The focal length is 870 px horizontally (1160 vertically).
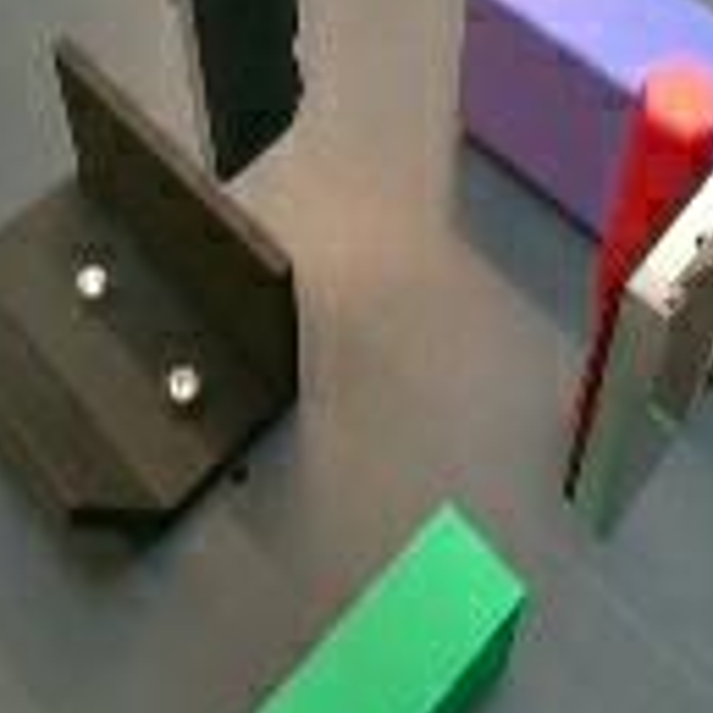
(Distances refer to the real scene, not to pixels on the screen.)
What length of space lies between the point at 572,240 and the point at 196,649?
185 mm

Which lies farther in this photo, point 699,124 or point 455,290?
point 455,290

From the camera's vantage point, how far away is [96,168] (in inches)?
12.83

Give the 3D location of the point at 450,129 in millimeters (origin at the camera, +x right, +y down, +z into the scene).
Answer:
(40, -71, 370)

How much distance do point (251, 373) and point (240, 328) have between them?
0.46 inches

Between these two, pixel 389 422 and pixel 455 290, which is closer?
pixel 389 422

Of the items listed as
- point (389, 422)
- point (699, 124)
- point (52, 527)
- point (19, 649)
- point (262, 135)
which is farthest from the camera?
point (389, 422)

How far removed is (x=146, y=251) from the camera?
322 mm

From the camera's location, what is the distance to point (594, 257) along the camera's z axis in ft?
1.093

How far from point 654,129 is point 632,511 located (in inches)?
3.95

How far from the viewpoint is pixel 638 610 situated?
0.850 feet

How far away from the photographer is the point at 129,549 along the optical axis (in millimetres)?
268

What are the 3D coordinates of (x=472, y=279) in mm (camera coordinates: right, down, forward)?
(44, -21, 326)

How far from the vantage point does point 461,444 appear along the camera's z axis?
0.289 m

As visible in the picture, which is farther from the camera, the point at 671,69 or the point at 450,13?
the point at 450,13

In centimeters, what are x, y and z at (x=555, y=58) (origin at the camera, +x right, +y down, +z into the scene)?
(7.1, -7.9, 31.4)

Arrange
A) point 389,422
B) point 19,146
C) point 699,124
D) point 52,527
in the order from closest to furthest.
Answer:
point 699,124
point 52,527
point 389,422
point 19,146

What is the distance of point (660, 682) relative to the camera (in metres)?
0.247

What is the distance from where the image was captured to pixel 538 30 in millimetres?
315

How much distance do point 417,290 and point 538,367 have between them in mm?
50

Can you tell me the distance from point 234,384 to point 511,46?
139 millimetres

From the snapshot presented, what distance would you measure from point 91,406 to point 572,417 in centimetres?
16.2

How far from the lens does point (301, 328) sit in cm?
31.4
